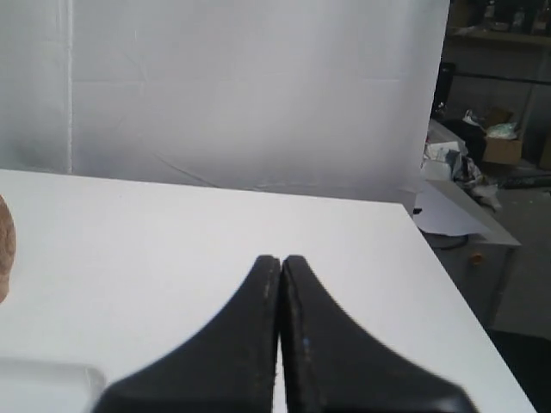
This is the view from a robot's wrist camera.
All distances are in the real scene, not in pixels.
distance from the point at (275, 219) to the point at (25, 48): 0.528m
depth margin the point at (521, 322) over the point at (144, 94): 1.098m
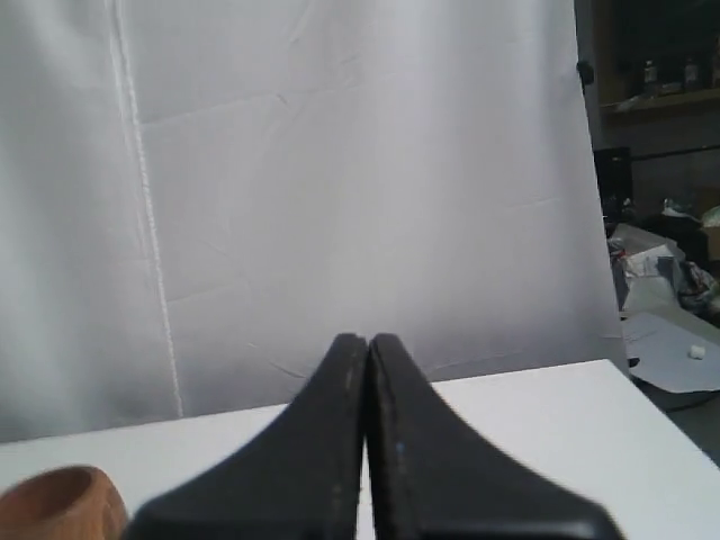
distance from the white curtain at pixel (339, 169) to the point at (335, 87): 0.115m
